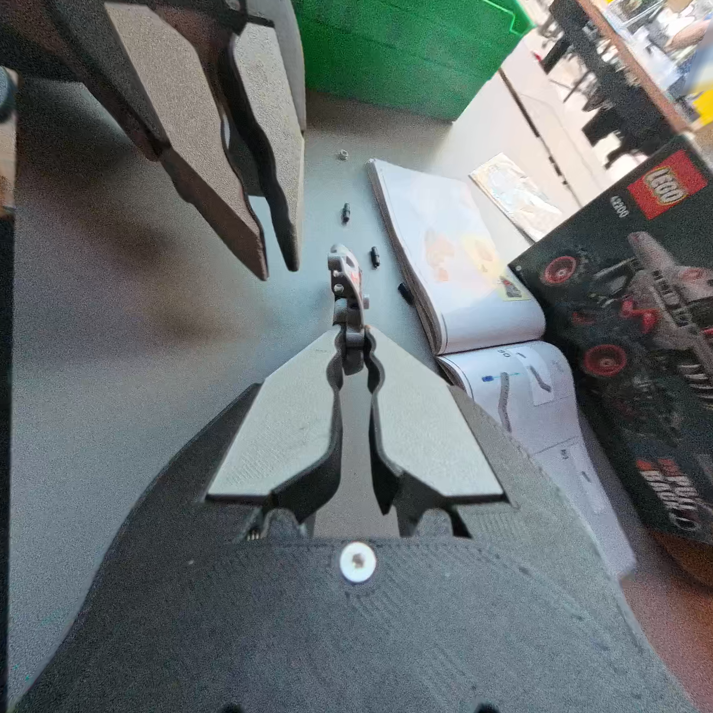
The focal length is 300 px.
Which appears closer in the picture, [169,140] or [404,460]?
[404,460]

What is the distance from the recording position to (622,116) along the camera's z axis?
4.522 ft

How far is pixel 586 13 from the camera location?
146.5 cm

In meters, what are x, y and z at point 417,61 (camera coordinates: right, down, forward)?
(0.059, -0.286, 0.290)

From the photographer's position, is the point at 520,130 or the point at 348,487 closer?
the point at 348,487

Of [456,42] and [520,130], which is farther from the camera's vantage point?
[520,130]

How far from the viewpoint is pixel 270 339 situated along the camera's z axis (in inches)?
7.30

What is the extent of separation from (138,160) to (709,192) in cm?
36.0

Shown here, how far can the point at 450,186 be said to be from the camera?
1.050ft

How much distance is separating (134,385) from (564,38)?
8.966ft

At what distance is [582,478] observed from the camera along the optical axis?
245mm

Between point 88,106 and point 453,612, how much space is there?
0.314m

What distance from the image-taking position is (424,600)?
0.045 metres

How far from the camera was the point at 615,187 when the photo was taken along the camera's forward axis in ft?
0.722

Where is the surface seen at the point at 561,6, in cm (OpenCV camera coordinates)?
(105.3, -179.8, 153.8)

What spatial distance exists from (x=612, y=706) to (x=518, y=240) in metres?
0.382

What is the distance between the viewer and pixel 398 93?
1.042ft
